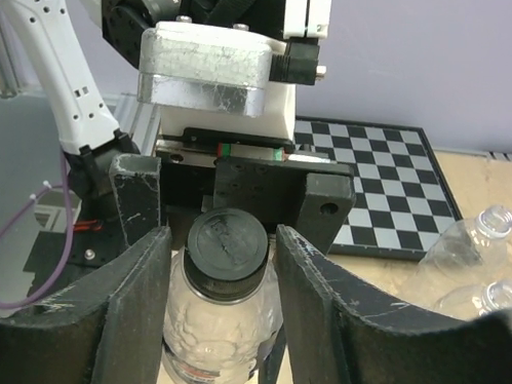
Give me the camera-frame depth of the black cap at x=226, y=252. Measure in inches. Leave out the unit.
6
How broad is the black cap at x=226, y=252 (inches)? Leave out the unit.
1
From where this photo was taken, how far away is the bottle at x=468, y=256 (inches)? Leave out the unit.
17
